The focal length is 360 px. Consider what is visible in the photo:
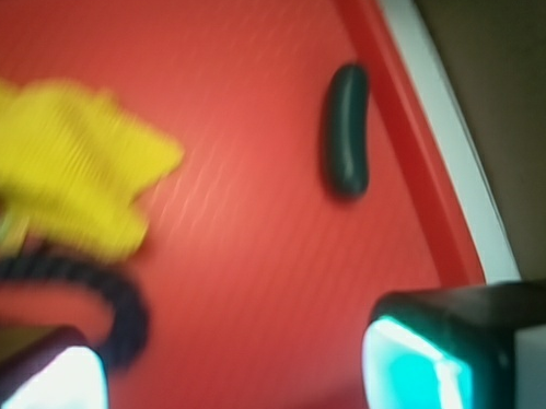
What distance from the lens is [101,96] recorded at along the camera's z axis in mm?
187

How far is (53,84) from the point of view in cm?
18.2

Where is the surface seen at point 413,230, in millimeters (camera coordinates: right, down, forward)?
(82, 15, 217)

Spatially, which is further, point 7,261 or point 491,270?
point 491,270

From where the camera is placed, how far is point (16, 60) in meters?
0.179

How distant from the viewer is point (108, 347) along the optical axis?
0.551ft

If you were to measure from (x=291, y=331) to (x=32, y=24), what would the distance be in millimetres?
222

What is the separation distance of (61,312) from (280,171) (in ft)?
0.449

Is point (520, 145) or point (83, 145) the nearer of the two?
point (83, 145)

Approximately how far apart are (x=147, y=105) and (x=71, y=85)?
0.042 m

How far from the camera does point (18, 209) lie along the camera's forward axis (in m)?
0.162

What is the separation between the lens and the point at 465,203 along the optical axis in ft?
0.765

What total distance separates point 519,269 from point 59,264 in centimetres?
26.7

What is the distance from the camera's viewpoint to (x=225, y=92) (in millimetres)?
204

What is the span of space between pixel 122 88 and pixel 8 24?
75 millimetres

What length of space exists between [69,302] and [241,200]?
0.103 meters

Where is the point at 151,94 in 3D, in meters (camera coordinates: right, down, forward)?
(-0.066, -0.060, 0.194)

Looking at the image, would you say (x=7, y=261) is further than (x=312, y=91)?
No

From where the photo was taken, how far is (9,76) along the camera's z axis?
17.7 cm

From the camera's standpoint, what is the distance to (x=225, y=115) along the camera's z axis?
202 mm

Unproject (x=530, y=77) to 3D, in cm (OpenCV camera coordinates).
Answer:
(13.3, -6.6, 18.7)
